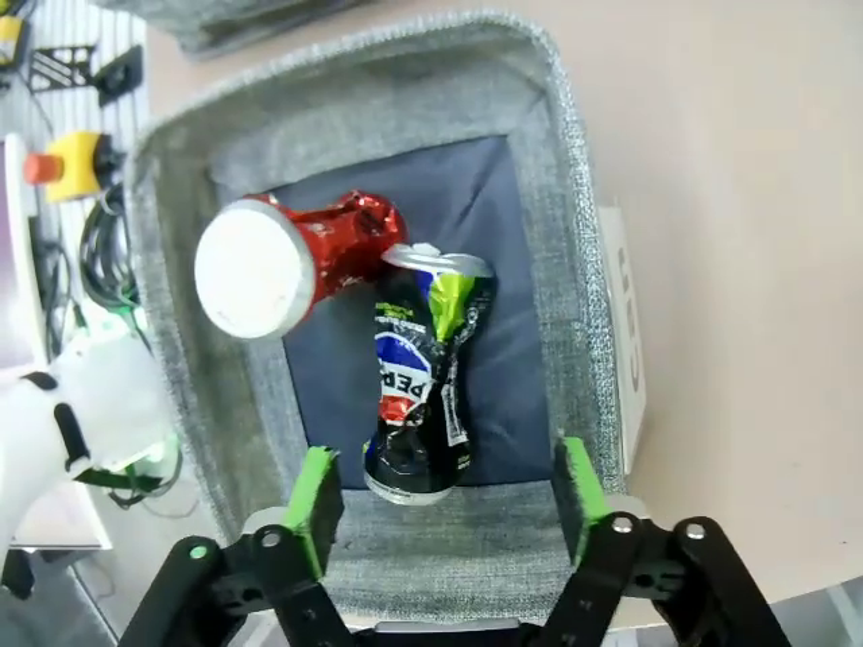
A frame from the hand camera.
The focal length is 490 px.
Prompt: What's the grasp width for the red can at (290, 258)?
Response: Looks like 1.7 inches.

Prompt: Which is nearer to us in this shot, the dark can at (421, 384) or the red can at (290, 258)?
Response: It's the red can.

